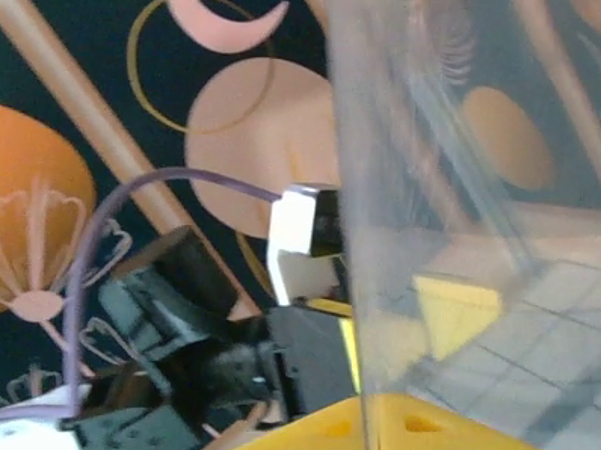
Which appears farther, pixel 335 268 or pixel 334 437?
pixel 335 268

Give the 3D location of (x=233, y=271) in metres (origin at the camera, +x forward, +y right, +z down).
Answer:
(0.849, -0.091, 0.064)

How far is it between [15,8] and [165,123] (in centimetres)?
21.2

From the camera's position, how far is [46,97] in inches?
29.51

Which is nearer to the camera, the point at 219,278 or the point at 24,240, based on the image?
the point at 219,278

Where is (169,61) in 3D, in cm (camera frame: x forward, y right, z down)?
(78.8, -16.7, -21.3)

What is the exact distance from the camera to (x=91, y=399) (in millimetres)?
409

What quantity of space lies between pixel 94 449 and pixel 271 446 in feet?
1.18

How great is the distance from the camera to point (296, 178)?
861mm

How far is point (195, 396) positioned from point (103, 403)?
59mm

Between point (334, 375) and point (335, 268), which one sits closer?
point (334, 375)

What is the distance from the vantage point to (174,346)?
1.246 feet

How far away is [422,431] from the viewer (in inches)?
3.12

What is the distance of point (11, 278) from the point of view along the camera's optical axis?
764 mm

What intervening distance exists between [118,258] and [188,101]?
223 mm

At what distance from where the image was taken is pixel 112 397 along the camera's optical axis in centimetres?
39.9

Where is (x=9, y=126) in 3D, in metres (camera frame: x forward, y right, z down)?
(0.742, -0.343, -0.118)

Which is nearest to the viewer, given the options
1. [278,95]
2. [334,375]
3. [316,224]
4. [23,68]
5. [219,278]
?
[334,375]

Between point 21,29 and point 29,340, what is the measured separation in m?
0.38

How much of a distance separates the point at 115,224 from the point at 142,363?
1.422ft

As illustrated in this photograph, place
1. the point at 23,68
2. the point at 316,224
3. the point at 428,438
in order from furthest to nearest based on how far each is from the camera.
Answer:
the point at 23,68 > the point at 316,224 > the point at 428,438

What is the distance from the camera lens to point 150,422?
38.3cm

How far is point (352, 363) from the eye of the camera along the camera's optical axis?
276 millimetres
